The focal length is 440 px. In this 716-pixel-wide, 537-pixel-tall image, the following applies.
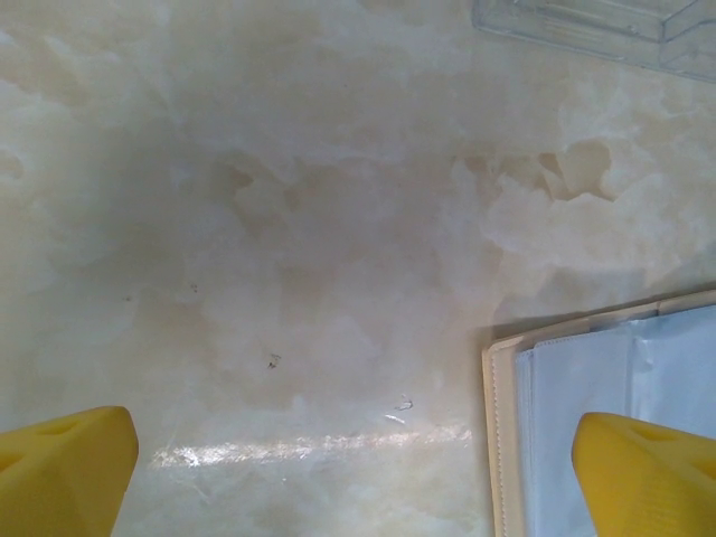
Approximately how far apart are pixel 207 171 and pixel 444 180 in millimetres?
90

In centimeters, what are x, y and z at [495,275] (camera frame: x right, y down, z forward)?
(6.1, 0.1, 18.6)

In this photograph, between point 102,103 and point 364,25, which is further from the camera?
point 364,25

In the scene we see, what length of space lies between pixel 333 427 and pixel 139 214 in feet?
0.343

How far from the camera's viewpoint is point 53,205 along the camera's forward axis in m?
0.136

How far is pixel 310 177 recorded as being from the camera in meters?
0.160

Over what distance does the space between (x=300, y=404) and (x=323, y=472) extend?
0.030 meters

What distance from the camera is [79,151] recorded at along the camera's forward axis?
137 millimetres

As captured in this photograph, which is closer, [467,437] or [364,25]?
[364,25]

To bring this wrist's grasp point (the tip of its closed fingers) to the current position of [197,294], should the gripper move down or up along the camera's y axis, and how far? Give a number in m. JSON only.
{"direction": "up", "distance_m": 0.027}

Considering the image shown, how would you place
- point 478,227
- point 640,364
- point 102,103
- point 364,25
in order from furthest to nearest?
point 640,364 → point 478,227 → point 364,25 → point 102,103

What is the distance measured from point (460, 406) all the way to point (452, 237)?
71 mm

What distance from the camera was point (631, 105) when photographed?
202 millimetres

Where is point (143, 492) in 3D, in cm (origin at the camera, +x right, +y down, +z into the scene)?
(-7.1, 7.6, 15.1)

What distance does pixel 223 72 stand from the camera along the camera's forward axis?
14.8 cm

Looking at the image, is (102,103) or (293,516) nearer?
(102,103)

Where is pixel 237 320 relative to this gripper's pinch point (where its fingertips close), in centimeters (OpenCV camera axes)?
(-4.1, -1.7, 6.2)

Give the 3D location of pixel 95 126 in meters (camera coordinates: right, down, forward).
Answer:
(-0.081, -0.046, 0.138)

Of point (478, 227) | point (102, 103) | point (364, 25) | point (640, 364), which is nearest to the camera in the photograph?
point (102, 103)

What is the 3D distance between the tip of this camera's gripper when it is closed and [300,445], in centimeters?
8.1

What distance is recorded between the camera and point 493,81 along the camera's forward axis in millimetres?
179

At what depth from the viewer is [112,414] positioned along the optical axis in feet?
0.283

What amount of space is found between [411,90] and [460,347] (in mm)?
105

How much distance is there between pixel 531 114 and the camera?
0.186 metres

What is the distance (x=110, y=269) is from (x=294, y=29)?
4.08 inches

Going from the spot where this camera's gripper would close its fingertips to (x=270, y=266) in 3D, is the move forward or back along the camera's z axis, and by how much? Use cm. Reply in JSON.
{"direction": "forward", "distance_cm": 6.4}

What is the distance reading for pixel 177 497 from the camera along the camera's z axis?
15.4 cm
